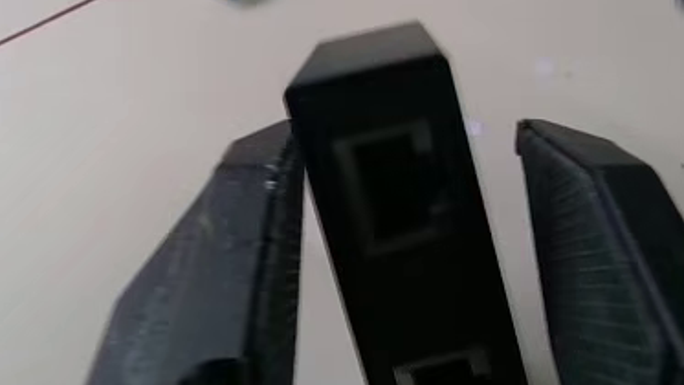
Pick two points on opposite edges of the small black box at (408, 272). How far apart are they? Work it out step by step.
Physical size ≈ 2.0 cm
Endpoints: (340, 290), (495, 251)
Apparent size = sqrt((495 - 340)^2 + (290 - 251)^2) = 160 px
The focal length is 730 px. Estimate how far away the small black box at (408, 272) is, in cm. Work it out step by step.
Depth = focal length * physical size / apparent size = 730 * 2.0 / 160 = 9.1 cm
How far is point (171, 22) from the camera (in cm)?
20.8
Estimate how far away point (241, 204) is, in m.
0.08
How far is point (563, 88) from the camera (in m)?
0.19
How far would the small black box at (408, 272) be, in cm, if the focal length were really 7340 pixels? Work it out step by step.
Depth = focal length * physical size / apparent size = 7340 * 2.0 / 160 = 91.8 cm
